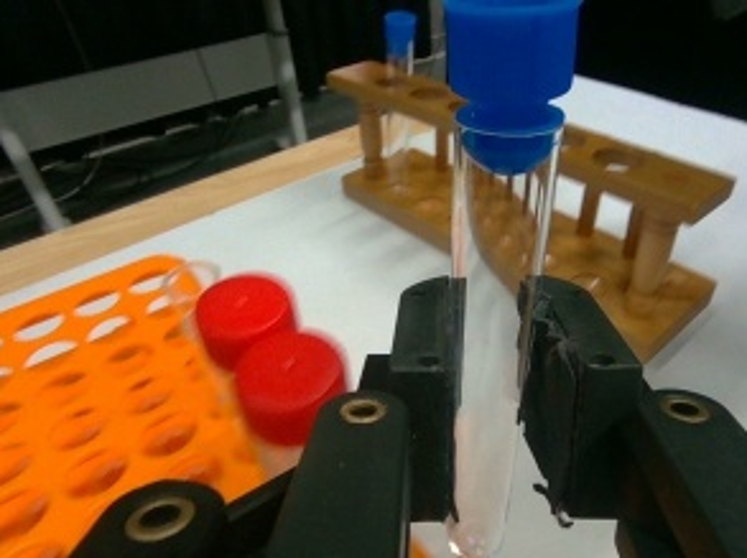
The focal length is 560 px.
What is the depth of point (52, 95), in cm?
136.6
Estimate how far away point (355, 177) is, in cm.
38.7
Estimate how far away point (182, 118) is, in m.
2.03
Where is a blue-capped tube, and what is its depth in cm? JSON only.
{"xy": [511, 36], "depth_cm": 5.1}
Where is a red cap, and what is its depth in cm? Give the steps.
Location: (289, 368)
Edges: (251, 427), (319, 338)
Span in pixels = √((319 − 251)² + (427 − 338)²) = 112 px
Physical span ≈ 2.0 cm
Distance from the camera = focal length × physical span ÷ span in pixels = 560 × 2.0 ÷ 112 = 10.0 cm
